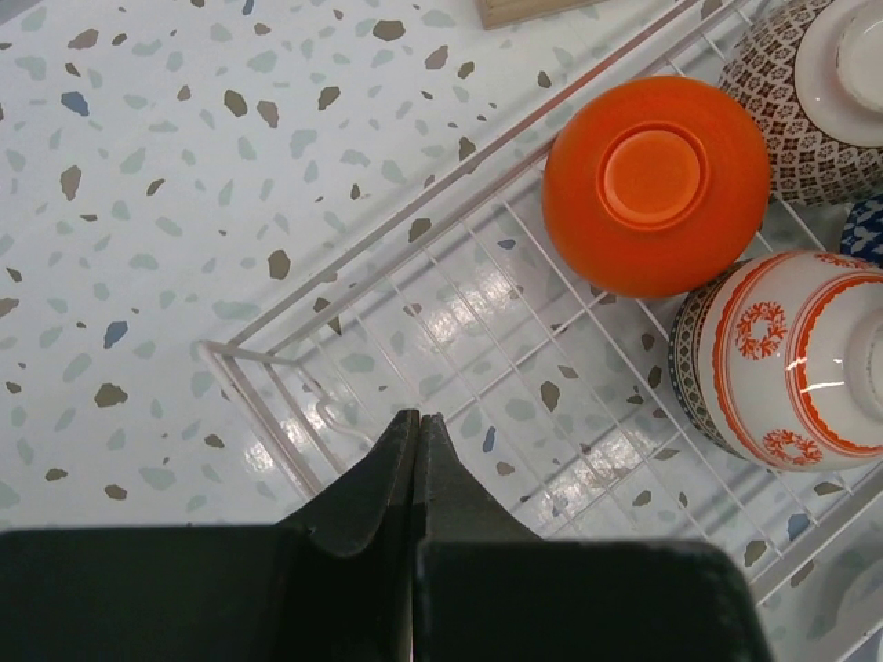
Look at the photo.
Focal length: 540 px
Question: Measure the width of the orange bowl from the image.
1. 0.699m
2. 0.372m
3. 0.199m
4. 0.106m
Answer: 4

